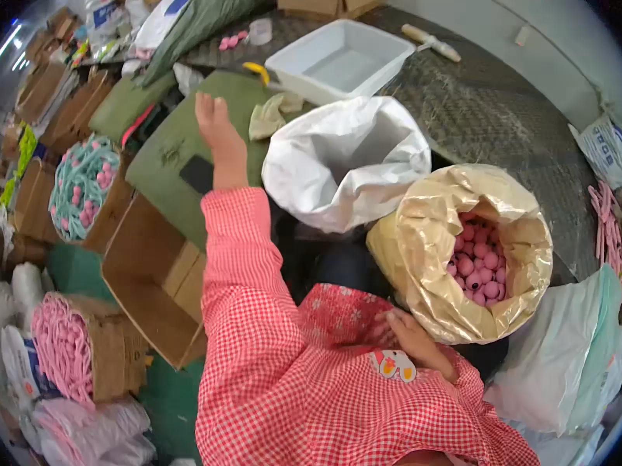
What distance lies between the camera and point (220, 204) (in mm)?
335

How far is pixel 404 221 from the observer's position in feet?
1.090

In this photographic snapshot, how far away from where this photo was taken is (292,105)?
1.938 ft

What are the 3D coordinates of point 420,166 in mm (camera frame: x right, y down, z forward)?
(250, -154, 490)

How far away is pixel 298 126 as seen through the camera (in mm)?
499

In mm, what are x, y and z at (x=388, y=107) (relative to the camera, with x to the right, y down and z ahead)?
(173, -280, 459)

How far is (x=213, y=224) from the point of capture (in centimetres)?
33.1

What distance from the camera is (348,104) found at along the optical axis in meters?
0.481

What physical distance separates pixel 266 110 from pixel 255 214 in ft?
1.278

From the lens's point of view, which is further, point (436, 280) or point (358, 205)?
point (358, 205)

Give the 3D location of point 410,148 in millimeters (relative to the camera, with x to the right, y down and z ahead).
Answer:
(224, -192, 482)

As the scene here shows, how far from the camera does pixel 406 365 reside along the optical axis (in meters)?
0.301

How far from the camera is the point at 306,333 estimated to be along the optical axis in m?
0.491

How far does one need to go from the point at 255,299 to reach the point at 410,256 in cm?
23.0

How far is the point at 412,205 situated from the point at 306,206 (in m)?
0.213

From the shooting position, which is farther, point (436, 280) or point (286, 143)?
point (286, 143)

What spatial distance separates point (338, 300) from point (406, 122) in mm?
420

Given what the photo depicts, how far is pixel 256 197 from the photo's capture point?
1.187 feet

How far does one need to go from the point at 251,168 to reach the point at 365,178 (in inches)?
11.05

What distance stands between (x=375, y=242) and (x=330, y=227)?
12.3cm
